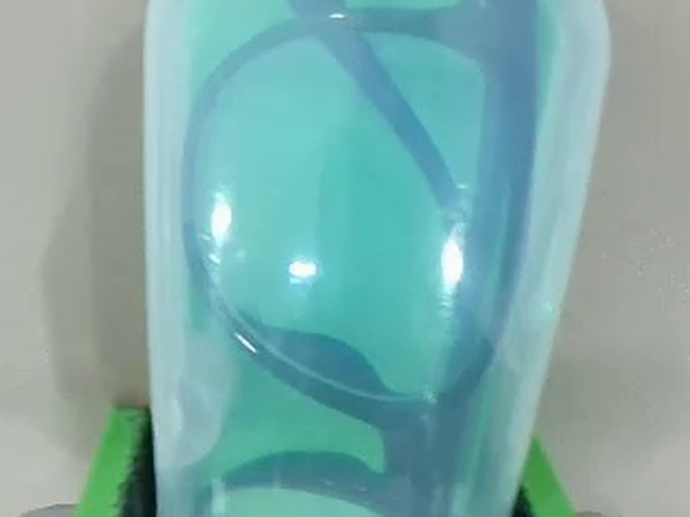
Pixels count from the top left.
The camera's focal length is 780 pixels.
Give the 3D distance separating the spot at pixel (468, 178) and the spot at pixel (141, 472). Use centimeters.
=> The distance is about 7.3 cm.
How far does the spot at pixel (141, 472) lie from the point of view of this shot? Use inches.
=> Estimated at 5.0 in.
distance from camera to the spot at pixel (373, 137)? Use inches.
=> That's 4.3 in.
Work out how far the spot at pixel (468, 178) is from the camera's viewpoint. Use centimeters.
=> 11.2 cm.
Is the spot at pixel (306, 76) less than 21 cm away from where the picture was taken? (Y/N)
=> Y
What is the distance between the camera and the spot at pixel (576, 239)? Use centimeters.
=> The spot at pixel (576, 239) sits about 13.9 cm away.
